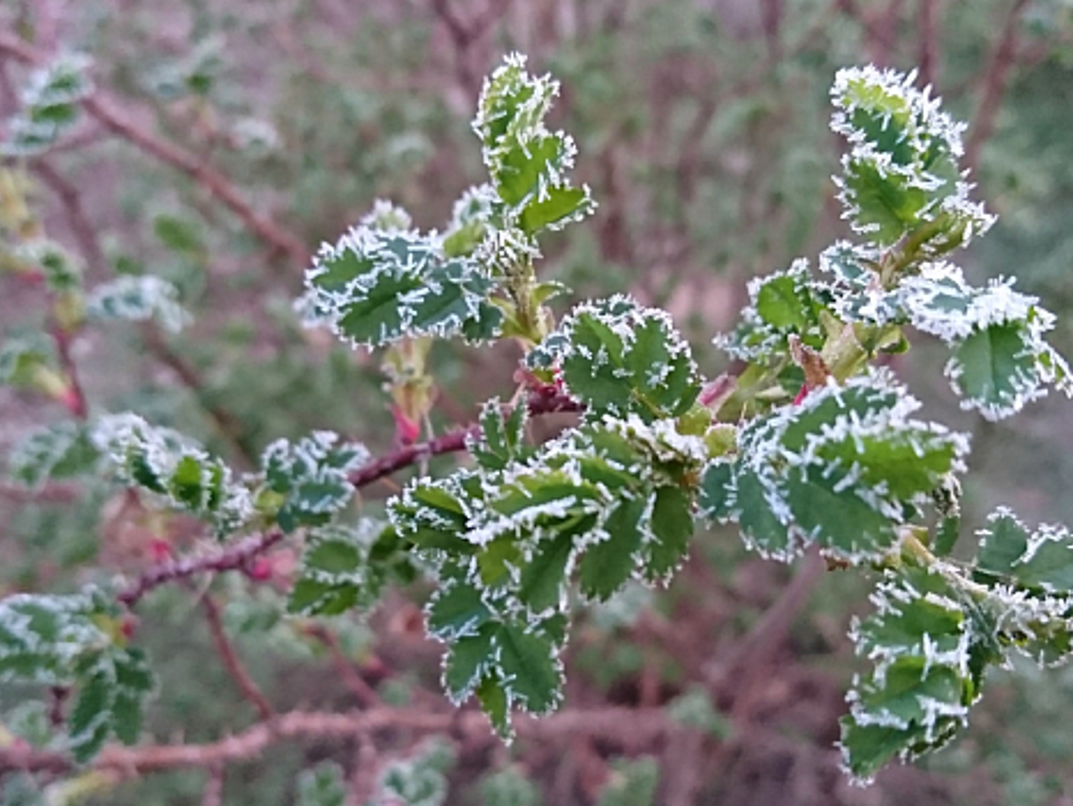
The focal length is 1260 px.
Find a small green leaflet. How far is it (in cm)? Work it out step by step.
Pixel: (834, 470)
Opposite edges: (708, 510), (963, 436)
Size in the image = sqrt((963 - 708)**2 + (510 - 436)**2) = 266 px
Actual size ~ 2.1 cm
Depth = focal length * actual size / size in the image = 1260 * 2.1 / 266 = 9.9 cm
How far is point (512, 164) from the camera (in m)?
0.12
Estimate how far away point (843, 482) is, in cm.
9.9
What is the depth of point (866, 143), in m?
0.11
